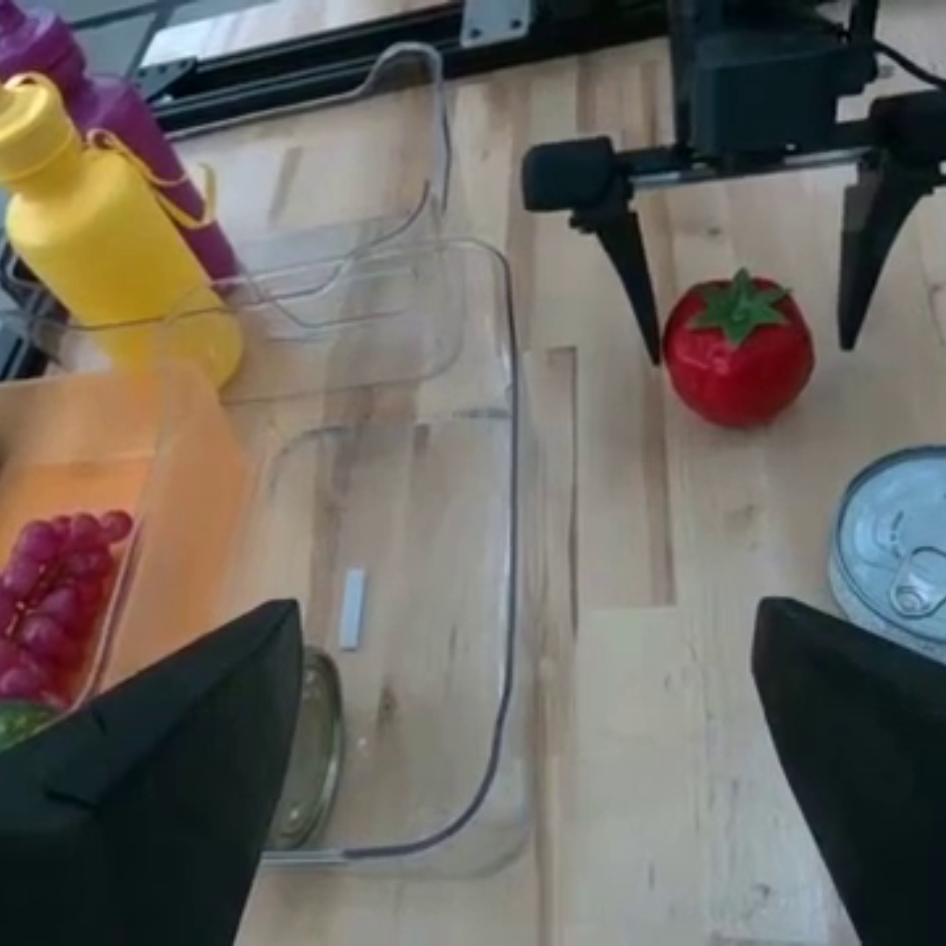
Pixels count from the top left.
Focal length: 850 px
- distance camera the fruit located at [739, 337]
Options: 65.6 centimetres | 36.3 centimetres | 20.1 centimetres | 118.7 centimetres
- 36.3 centimetres
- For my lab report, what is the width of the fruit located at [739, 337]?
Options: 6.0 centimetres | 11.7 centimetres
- 6.0 centimetres
